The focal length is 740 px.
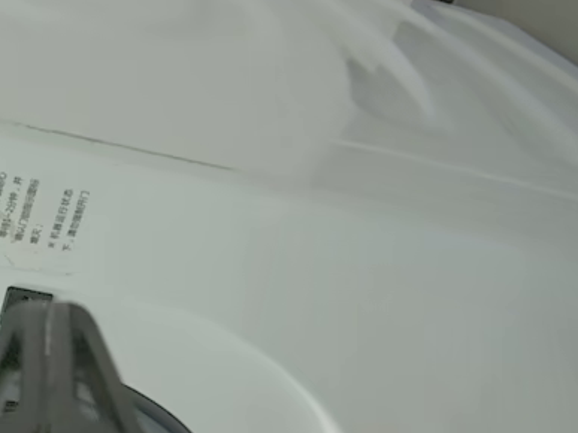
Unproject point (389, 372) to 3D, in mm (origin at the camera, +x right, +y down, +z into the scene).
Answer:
(46, 76, 386)

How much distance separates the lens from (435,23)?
79.0 centimetres

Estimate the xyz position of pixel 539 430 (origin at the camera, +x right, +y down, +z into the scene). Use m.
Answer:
(0.128, 0.115, 0.442)

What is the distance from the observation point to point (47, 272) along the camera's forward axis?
306mm

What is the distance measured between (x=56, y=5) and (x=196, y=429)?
250 millimetres

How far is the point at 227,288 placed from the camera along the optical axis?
1.080 ft

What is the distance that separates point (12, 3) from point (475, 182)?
24.7 cm

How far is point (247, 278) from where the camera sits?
329mm

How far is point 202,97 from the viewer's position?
1.182ft

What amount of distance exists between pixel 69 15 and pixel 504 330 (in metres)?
0.268

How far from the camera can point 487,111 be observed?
1.755ft

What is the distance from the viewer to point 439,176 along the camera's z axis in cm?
38.3

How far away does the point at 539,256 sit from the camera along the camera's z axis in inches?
14.53

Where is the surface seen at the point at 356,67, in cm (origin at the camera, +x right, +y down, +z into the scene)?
(3.8, -9.4, 51.8)

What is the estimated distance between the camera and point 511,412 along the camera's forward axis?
0.427 m
